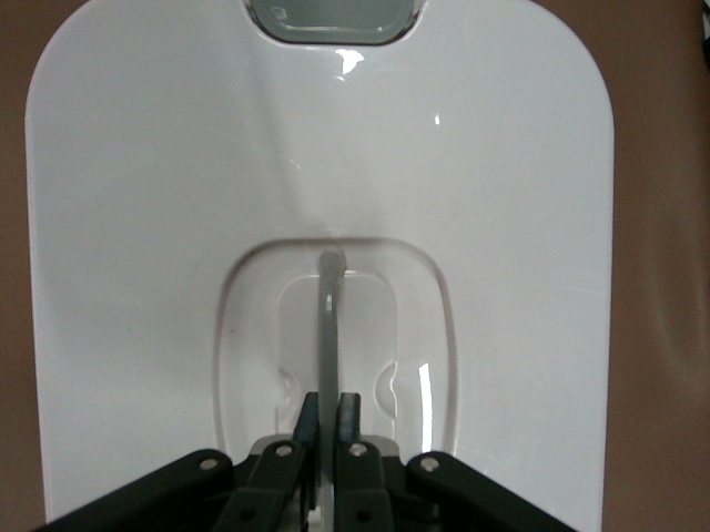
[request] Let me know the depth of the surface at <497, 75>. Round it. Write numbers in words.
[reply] six inches
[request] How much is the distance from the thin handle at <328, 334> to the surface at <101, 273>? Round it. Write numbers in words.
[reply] three inches
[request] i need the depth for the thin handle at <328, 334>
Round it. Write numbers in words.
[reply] six inches
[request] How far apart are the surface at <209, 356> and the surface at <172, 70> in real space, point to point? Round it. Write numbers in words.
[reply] four inches
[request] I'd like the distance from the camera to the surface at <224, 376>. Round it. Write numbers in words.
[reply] seven inches
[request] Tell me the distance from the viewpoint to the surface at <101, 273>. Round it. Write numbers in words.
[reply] six inches
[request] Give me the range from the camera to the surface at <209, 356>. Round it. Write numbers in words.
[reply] six inches
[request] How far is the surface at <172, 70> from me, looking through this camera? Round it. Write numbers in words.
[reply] six inches
